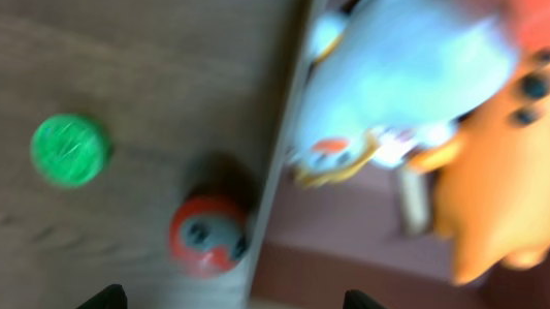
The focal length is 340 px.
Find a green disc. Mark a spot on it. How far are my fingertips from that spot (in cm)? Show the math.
Where the fingertips would meet: pixel (233, 301), depth: about 9.5 cm
Green disc: pixel (68, 141), depth: about 23.8 cm
Ahead = object depth - fingertip depth = 23.8 - 9.5 = 14.3 cm
Right of the fingertips: about -11.9 cm
Down from the fingertips: about -6.4 cm
Straight-line distance = sqrt(ahead^2 + right^2 + down^2) = sqrt(14.3^2 + (-11.9)^2 + (-6.4)^2) = 19.7 cm
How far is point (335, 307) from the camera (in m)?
0.208
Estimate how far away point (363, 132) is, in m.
0.198
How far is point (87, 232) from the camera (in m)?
0.289
